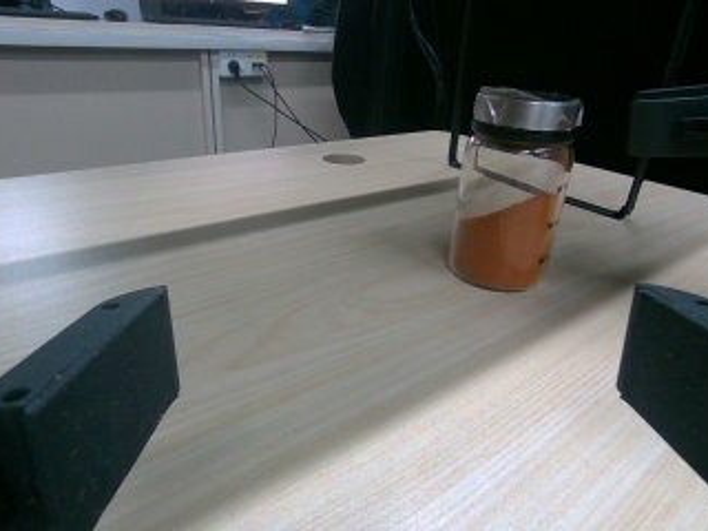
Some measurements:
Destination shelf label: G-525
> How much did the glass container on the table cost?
I can't tell its price from the photo.
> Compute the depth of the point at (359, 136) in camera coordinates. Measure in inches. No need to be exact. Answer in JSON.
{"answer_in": 66}
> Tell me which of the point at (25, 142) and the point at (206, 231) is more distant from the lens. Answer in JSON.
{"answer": "point at (25, 142)"}
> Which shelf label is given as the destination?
G-525
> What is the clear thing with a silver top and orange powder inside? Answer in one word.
Jar
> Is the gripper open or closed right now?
The gripper is open, with its two jaws wide apart.
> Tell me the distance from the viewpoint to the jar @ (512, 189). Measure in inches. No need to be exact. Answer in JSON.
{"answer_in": 10}
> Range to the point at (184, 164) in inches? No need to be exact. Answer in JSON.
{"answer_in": 20}
